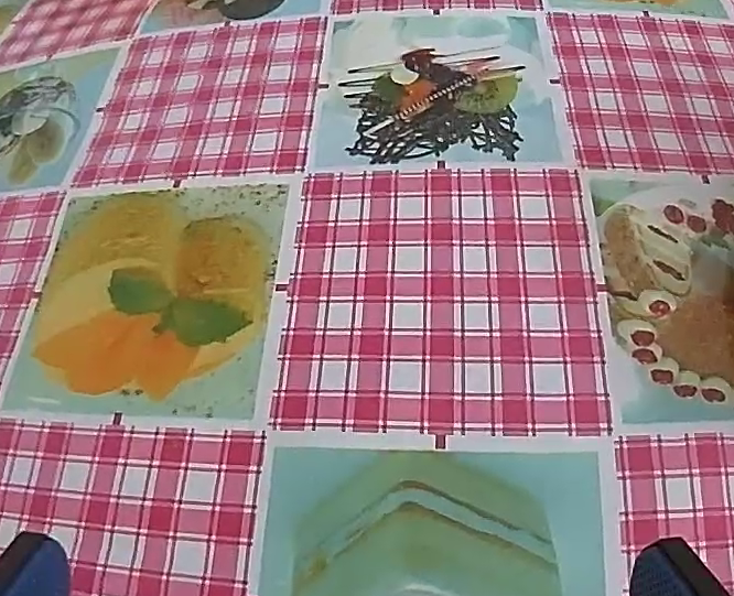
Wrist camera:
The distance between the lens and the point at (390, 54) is 35 cm.
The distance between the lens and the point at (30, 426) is 25 cm.
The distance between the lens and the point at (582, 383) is 24 cm.
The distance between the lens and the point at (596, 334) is 25 cm.
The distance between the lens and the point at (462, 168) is 30 cm.
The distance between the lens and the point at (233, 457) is 24 cm.
